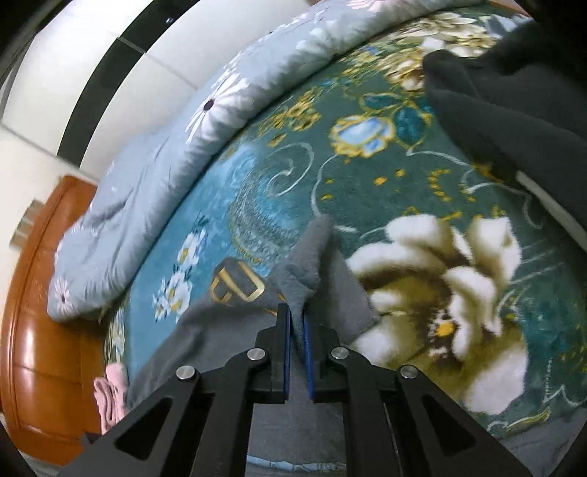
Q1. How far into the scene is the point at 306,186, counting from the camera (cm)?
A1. About 23.4 centimetres.

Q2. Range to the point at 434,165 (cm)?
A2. About 14.9 centimetres.

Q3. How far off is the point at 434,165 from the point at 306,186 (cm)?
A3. About 13.3 centimetres.

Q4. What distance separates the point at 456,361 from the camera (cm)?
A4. About 10.0 centimetres.

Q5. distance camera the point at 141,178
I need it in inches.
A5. About 24.7 inches.

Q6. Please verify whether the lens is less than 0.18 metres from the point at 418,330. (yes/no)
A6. Yes.

